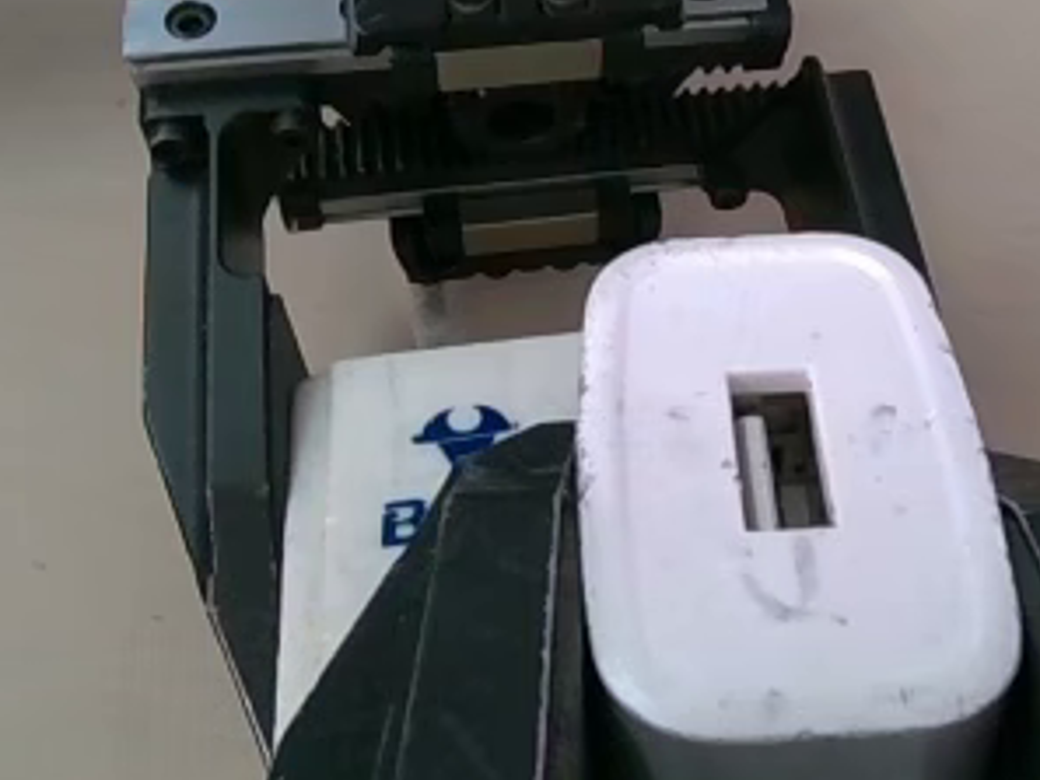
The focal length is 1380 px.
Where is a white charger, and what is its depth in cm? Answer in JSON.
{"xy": [796, 575], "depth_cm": 7.3}
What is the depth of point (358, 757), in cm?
6.1
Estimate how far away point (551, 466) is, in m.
0.08
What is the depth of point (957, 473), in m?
0.08
